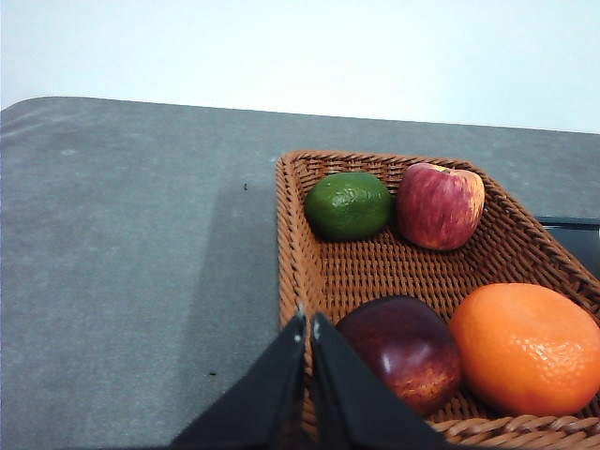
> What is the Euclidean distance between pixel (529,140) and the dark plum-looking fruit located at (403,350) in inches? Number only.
25.3
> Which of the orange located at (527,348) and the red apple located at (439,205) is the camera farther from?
red apple
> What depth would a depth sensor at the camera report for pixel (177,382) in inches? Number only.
9.8
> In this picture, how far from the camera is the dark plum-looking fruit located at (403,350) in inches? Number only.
7.7
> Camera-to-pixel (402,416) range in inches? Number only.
3.0
